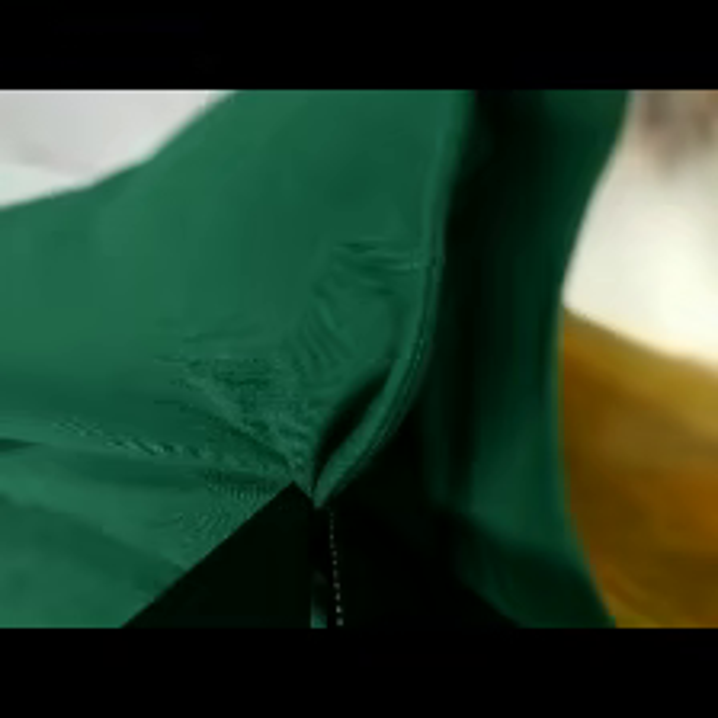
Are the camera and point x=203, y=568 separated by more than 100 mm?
Yep
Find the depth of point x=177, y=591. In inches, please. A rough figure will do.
It's about 5 in away.
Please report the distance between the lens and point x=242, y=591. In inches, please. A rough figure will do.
Approximately 5 in.
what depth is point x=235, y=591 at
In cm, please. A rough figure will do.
13 cm from the camera.
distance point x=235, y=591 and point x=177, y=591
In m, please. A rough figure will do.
Around 0.01 m, point to point.
